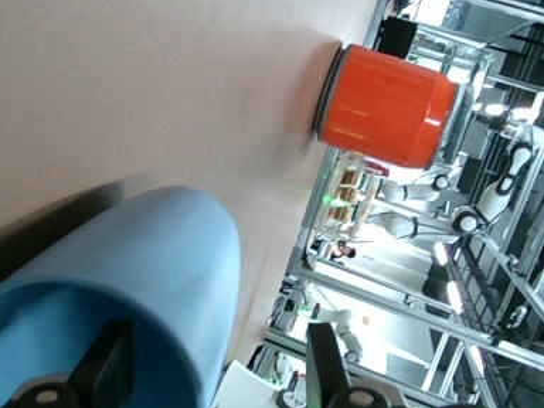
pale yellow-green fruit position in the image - Can't see any pale yellow-green fruit
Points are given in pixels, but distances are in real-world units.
the spot at pixel x=167, y=318 / the spot at pixel x=216, y=26 distance - 19 cm
sensor-to-cup at x=150, y=284 distance - 16 cm
